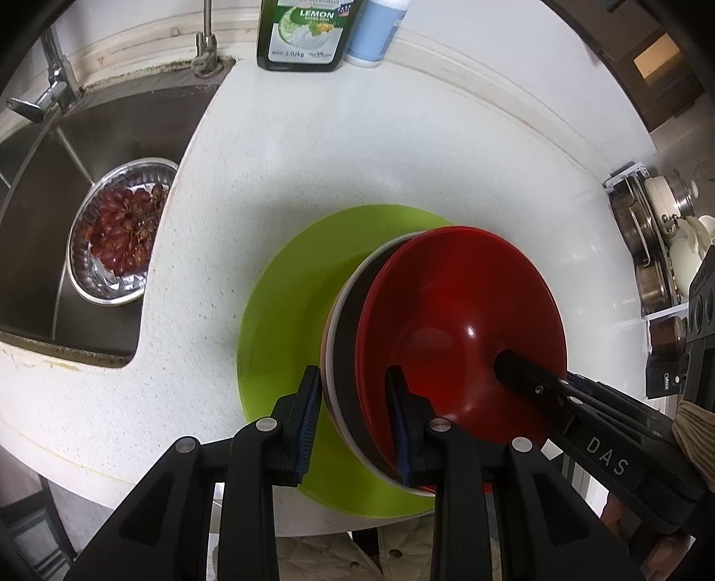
<question>If I'm looking through this camera, how far away is the spot at pixel (338,354) in millimeters? Reply in plain English.</question>
<answer>The image puts the spot at pixel (338,354) at a depth of 105 millimeters.</answer>
<question>How much distance separates the camera from the spot at pixel (168,187) in millimeters? Reply in plain English.</question>
<answer>The distance between the lens and the spot at pixel (168,187) is 302 millimeters.</answer>
<question>How far is the spot at pixel (252,142) from me, looking through this camera in millimeters? Reply in plain English.</question>
<answer>Looking through the camera, the spot at pixel (252,142) is about 194 millimeters away.</answer>
<question>Compute the norm of the vector from the spot at pixel (178,193) to the spot at pixel (338,354). (in millimeters) Reply in plain English.</question>
<answer>Taking depth into account, the spot at pixel (178,193) and the spot at pixel (338,354) are 178 millimeters apart.</answer>
<question>whether the spot at pixel (178,193) is farther from the viewer than the spot at pixel (289,110)</question>
<answer>nope</answer>
<question>Check whether the distance from the camera to the spot at pixel (312,254) exceeds 260 millimeters.</question>
<answer>nope</answer>
<question>How far apart are the spot at pixel (252,142) and the spot at pixel (289,110) in real space, point to point in millimeters? Reply in plain English.</question>
<answer>From the spot at pixel (252,142) to the spot at pixel (289,110) it is 58 millimeters.</answer>
<question>what is distance of the spot at pixel (270,212) to the camera
(in millimeters) Reply in plain English.</question>
<answer>The spot at pixel (270,212) has a depth from the camera of 184 millimeters.</answer>
